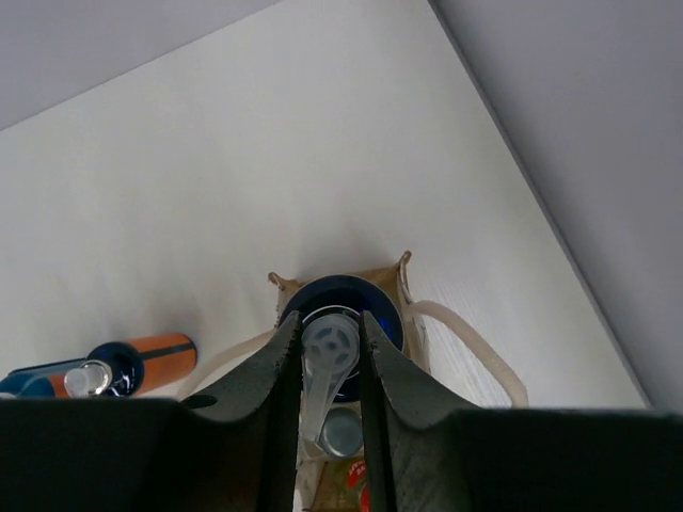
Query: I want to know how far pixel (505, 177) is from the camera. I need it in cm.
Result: 50.7 cm.
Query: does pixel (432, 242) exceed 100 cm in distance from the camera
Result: Nope.
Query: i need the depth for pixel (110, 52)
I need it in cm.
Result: 50.8 cm.
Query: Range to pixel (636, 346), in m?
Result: 0.471 m.
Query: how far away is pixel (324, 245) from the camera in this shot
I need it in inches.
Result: 20.0 in.
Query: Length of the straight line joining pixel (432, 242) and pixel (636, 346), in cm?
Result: 25.8 cm.
